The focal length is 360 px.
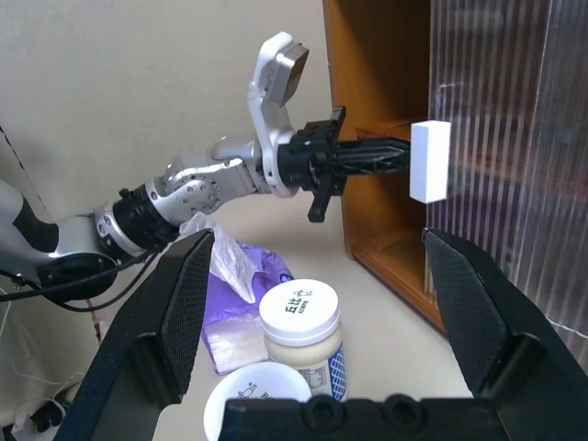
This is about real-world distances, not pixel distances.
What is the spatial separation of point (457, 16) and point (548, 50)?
0.209 feet

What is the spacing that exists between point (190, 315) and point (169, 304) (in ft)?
0.039

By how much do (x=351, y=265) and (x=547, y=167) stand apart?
27.0cm

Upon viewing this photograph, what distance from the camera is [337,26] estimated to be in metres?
0.343

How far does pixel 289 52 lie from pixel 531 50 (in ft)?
0.486

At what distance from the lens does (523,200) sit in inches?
8.20

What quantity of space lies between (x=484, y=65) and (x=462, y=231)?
0.111 m

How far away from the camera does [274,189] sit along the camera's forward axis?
309mm

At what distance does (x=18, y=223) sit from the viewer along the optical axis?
294mm

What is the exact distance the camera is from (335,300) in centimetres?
26.0

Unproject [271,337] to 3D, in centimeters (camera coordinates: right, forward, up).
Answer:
(-1.2, 24.9, -8.1)

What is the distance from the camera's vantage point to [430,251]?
0.104m

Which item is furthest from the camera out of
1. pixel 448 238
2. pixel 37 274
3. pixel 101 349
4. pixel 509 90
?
pixel 37 274

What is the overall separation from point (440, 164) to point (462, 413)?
20.7 cm

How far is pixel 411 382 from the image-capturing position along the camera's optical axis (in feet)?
0.926

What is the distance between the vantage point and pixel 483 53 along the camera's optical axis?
0.692ft

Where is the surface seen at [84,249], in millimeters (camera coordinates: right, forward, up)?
(-184, 325, -26)

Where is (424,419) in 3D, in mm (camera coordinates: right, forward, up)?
(23, 60, -34)

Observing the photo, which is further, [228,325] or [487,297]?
[228,325]

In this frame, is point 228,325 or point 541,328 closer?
point 541,328

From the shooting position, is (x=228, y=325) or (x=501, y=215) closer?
(x=501, y=215)

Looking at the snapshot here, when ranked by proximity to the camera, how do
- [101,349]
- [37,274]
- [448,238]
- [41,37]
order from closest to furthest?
[101,349], [448,238], [37,274], [41,37]

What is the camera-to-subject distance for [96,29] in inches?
25.20
